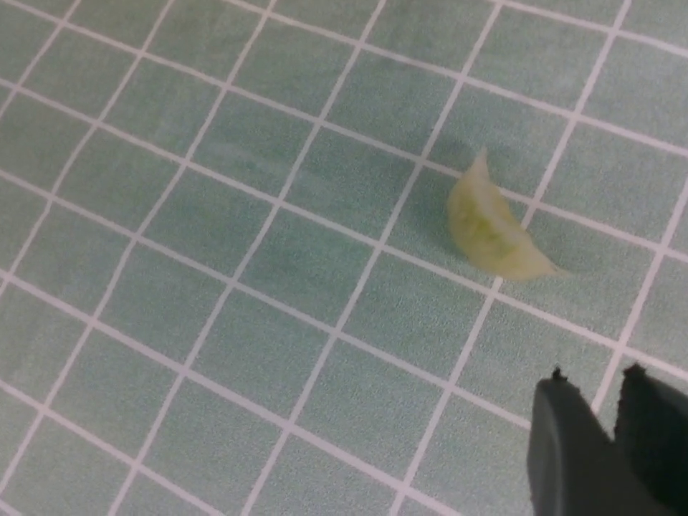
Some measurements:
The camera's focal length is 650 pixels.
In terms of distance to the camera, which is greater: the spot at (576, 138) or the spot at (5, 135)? the spot at (5, 135)
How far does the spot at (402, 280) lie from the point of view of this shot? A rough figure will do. 26 cm
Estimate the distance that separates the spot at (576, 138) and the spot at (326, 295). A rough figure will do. 12 cm
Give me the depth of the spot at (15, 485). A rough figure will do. 26 cm
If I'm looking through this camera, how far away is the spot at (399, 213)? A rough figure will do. 26 cm
